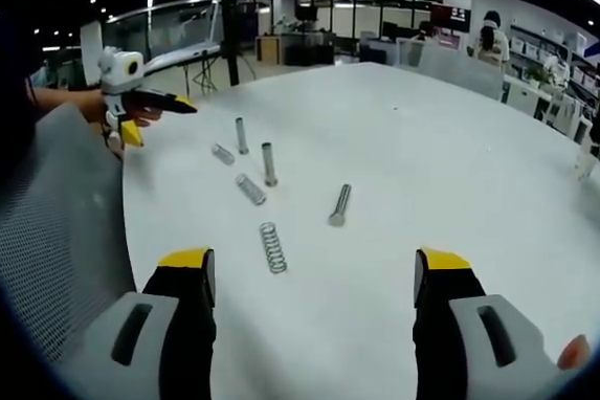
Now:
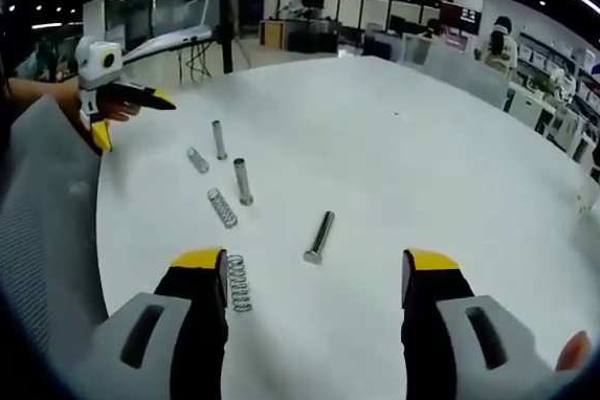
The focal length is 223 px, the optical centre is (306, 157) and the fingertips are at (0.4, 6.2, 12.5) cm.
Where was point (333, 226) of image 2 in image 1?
[351, 196]
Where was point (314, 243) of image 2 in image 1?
[336, 209]
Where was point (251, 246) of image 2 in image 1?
[281, 217]
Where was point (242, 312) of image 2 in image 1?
[277, 273]
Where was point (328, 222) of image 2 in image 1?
[346, 193]
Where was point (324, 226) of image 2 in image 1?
[343, 195]
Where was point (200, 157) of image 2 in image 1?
[225, 151]
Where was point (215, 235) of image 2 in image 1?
[244, 212]
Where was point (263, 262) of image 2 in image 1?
[292, 228]
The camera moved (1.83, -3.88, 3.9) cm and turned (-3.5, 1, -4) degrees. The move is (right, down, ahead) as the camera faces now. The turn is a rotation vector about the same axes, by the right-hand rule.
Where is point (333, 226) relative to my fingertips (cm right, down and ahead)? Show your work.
Match in image 1: (351, 196)
Lens distortion: small
Corrected for the turn = (351, 196) rotated by (3.5, -1, 4) degrees = (344, 185)
Shift in y = 185 - 226 = -41 px
Pixels from centre = 185 - 157 = 28 px
Depth = (focal length · move down - pixels from centre · move ahead) / shift = (223 · (-3.88) - 28 · 3.9) / (-41) = (-865.24 - 109.2) / (-41) = -974.44 / (-41) = 23.8 cm
Right of the camera ≈ 3.0 cm
Down from the camera ≈ 7.7 cm
From the fingertips = (right, down, depth) - fingertips = (3.0, 7.7, 23.8) - (0.4, 6.2, 12.5) = (2.6, 1.5, 11.3) cm
Would closing now pinch that exact spot? no
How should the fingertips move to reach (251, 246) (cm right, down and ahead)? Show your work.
Match in image 1: (281, 217)
Lens distortion: too large to triangulate
Estimated depth ≈ 20.2 cm
Right of the camera ≈ -5.4 cm
Down from the camera ≈ 8.8 cm
From the fingertips = (right, down, depth) - fingertips = (-5.4, 8.8, 20.2) - (0.4, 6.2, 12.5) = (-5.8, 2.6, 7.7) cm
Would closing now pinch that exact spot? no
